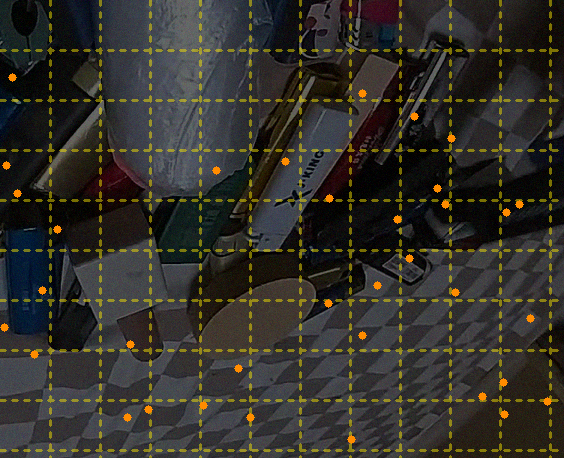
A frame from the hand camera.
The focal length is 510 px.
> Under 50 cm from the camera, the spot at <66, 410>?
yes
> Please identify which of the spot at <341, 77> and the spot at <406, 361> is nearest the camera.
the spot at <341, 77>
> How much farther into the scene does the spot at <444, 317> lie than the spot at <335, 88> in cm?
28.1 cm
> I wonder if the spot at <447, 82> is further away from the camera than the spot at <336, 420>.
no
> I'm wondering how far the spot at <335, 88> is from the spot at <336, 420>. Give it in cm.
46.8 cm
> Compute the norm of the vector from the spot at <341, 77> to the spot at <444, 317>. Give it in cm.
34.2 cm
